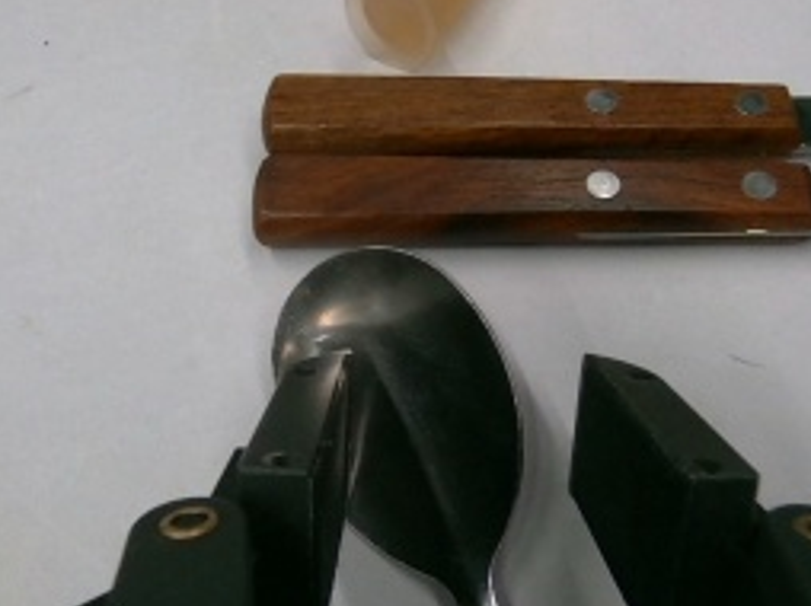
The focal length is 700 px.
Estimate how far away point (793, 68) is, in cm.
14.0
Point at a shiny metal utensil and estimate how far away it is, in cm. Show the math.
Position in the image: (375, 304)
Endpoints: (368, 534), (519, 458)
Size in the image = √((519 - 368)² + (534 - 458)²) = 169 px
Physical size ≈ 2.3 cm
Depth = focal length · physical size / size in the image = 700 · 2.3 / 169 = 9.5 cm
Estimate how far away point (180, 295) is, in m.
0.126
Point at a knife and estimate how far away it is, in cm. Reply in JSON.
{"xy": [333, 113], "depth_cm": 12.3}
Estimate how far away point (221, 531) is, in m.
0.062
